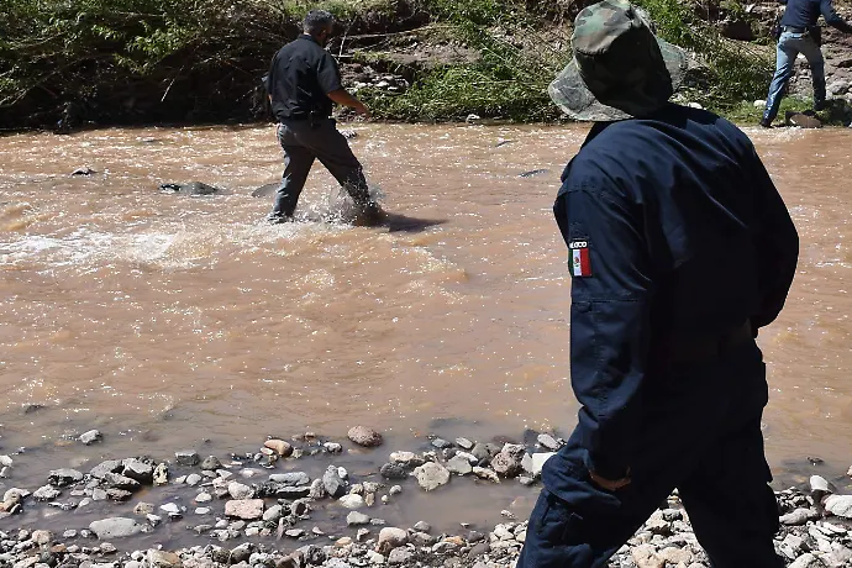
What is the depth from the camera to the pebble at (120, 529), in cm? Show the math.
Edge pixels: (89, 530), (142, 524)
Actual size across the line of sight ~ 19.8 cm
Apparent size = sqrt((142 - 89)**2 + (530 - 524)**2) = 53 px
Focal length ~ 1200 px
Depth = focal length * actual size / apparent size = 1200 * 19.8 / 53 = 448.3 cm
